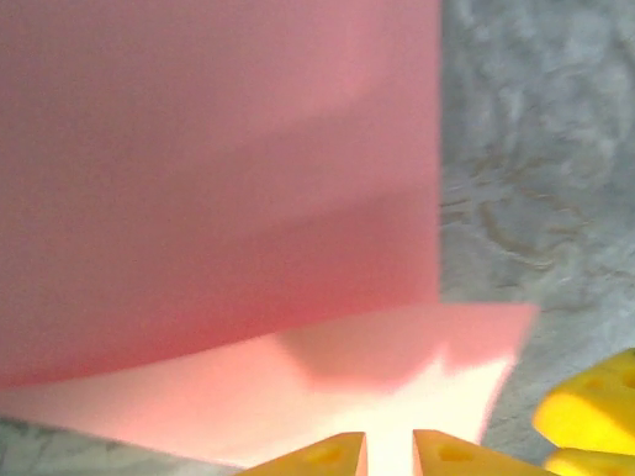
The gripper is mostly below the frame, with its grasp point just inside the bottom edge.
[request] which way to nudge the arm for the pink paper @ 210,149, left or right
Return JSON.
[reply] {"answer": "left"}
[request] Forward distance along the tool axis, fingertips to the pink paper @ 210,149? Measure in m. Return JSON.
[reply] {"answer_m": 0.011}
